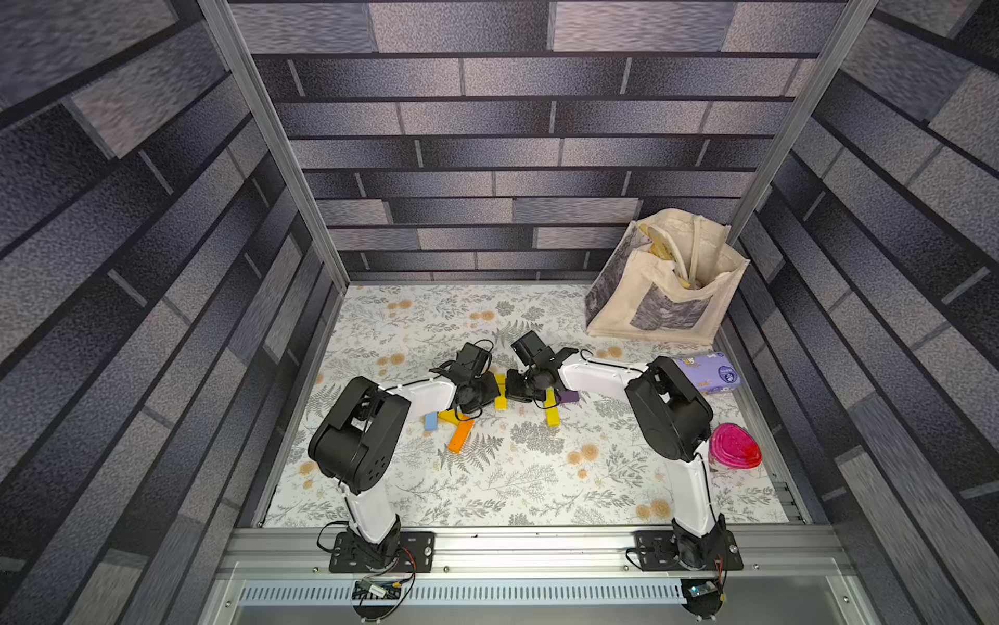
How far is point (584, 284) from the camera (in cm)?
124.2
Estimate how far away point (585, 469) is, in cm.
86.3
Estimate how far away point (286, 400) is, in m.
0.966
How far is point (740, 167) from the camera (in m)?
0.974
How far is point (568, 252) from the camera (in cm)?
119.7
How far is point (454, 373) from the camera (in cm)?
78.2
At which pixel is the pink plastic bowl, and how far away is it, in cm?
(730, 444), 79.8 cm
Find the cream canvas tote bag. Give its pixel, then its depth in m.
(664, 279), 0.886 m
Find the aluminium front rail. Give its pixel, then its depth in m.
(577, 553), 0.769 m
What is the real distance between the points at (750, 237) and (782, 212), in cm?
13.1
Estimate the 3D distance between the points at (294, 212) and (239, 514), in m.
0.723
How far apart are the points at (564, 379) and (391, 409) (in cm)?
33.9
